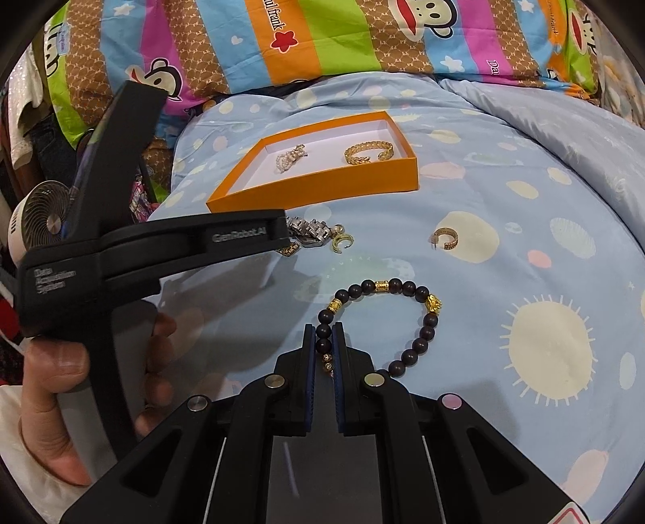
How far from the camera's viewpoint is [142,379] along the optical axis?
88mm

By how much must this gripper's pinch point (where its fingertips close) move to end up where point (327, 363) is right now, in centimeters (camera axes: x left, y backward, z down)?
(-0.1, 1.1, 0.9)

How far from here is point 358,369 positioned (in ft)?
0.278

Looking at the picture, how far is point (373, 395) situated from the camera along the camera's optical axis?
70 mm

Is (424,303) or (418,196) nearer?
(424,303)

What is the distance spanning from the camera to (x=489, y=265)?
133mm

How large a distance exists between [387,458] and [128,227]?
0.102 metres

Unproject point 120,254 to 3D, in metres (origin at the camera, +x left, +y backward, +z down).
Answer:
(0.068, -0.063, -0.006)

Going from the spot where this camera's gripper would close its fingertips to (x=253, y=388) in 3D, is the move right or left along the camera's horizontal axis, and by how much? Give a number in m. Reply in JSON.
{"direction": "left", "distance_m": 0.023}

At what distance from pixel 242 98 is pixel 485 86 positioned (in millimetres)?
647

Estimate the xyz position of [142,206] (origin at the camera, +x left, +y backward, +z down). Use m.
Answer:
(0.463, -0.501, -0.167)

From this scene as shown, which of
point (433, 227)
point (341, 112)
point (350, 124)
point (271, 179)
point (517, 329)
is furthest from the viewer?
point (341, 112)

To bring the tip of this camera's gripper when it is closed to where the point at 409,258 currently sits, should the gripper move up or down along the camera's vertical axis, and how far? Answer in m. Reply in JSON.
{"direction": "up", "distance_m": 0.045}

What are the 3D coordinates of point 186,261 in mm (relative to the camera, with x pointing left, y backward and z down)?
(50, -82, -4)

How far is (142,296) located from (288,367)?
6.0 centimetres

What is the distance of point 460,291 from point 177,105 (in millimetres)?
790

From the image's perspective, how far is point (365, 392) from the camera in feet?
0.237

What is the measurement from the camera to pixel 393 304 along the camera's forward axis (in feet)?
0.448

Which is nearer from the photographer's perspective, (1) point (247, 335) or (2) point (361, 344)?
(2) point (361, 344)

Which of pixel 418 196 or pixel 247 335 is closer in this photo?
pixel 247 335

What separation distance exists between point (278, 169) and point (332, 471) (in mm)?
335

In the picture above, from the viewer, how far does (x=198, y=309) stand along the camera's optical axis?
17.5cm

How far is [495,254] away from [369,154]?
7.95 inches

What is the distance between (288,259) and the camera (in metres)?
0.185

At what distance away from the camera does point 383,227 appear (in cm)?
18.0

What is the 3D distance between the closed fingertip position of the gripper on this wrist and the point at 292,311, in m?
0.032

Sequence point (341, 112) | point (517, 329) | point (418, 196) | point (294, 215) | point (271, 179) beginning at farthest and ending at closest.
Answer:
1. point (341, 112)
2. point (271, 179)
3. point (294, 215)
4. point (418, 196)
5. point (517, 329)
